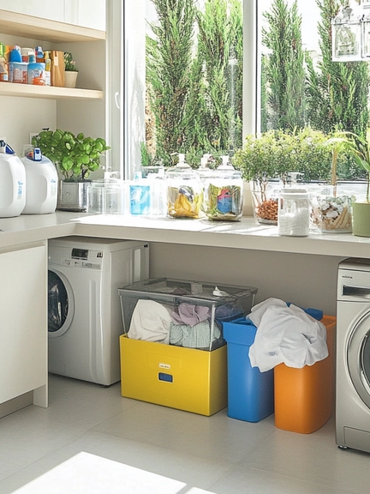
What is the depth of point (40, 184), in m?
3.902
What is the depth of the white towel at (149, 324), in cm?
347.5
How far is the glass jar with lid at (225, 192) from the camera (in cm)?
356.1
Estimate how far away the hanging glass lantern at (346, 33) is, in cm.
352.1
